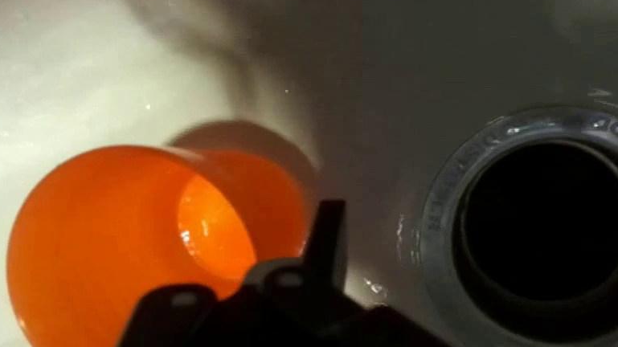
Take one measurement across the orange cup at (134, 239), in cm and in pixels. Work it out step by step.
Real size ≈ 10.1 cm
Edge pixels: (16, 317), (260, 156)
Apparent size = √((260 − 16)² + (317 − 156)²) = 292 px
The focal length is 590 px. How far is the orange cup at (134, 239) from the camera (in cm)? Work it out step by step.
Distance from the camera = focal length × real size / apparent size = 590 × 10.1 / 292 = 20.4 cm
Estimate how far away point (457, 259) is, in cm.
24.8
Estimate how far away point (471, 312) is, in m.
0.248
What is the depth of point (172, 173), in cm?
23.7
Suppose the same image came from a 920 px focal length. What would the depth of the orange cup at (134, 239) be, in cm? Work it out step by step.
Distance from the camera = focal length × real size / apparent size = 920 × 10.1 / 292 = 31.8 cm
